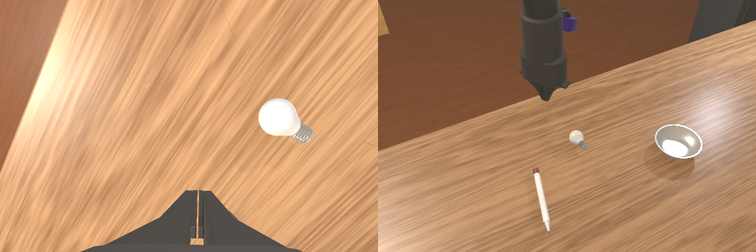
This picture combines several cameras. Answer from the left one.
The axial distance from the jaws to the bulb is 2.8 inches.
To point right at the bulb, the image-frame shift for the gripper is up.
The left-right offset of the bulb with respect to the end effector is 2.4 inches to the right.
